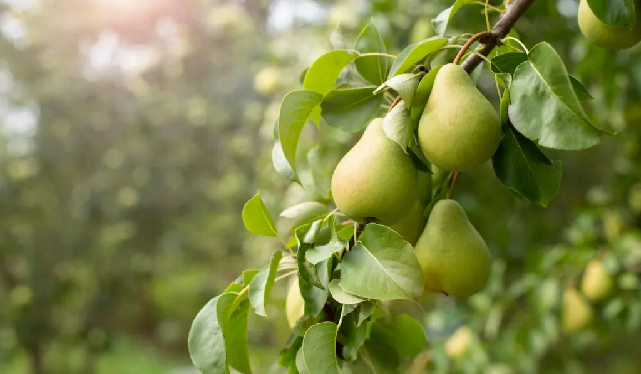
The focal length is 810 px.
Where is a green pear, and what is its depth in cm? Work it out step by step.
Pixel: (458, 123)
Edge pixels: (451, 63), (463, 170)
Span in the image = sqrt((463 - 451)**2 + (170 - 63)**2) = 108 px
Actual span ~ 9.0 cm
Depth = focal length * actual span / span in the image = 810 * 9.0 / 108 = 67.5 cm
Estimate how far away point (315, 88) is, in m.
0.761
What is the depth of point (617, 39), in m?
0.769
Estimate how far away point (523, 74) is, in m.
0.670
